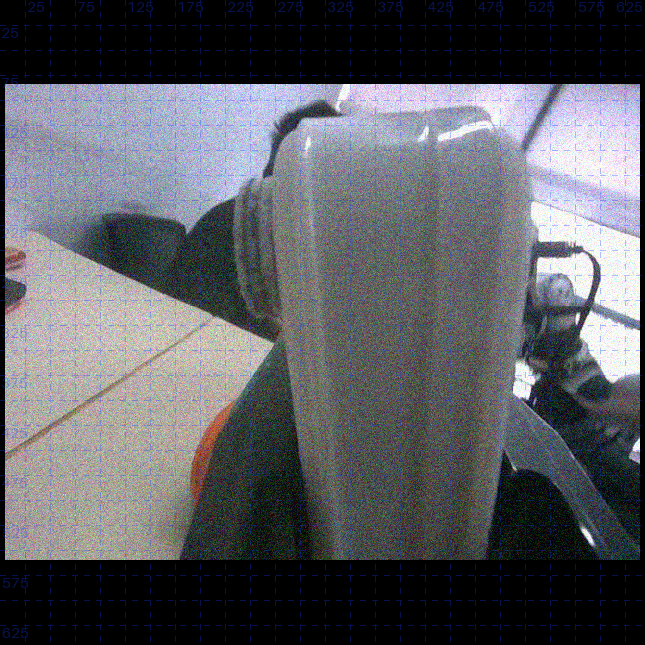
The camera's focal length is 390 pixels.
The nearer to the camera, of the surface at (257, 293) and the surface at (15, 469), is the surface at (257, 293).
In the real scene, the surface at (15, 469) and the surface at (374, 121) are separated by 34.9cm, point to point.
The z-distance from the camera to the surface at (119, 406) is 38.1cm.
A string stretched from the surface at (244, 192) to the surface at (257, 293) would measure 1.7cm.
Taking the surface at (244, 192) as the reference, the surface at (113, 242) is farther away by 79.8cm.
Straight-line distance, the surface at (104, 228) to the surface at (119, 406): 66.1cm.
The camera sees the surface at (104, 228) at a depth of 88.7cm.
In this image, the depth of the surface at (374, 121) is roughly 6.1cm.
